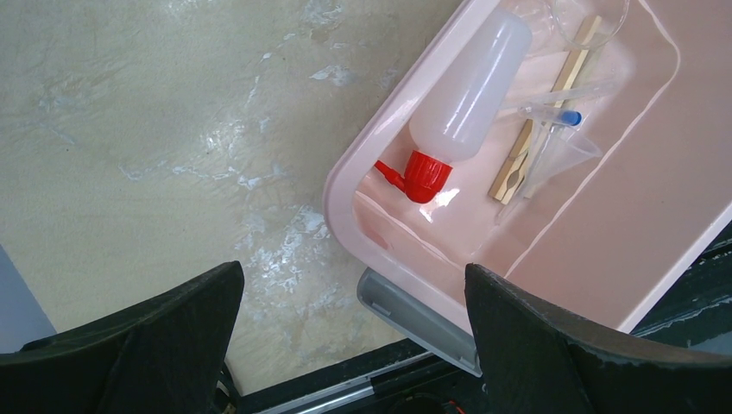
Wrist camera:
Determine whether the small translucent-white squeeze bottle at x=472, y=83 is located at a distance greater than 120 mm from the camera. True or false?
True.
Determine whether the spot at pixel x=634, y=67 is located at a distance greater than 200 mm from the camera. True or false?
True.
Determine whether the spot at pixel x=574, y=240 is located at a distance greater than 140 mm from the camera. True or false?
True.
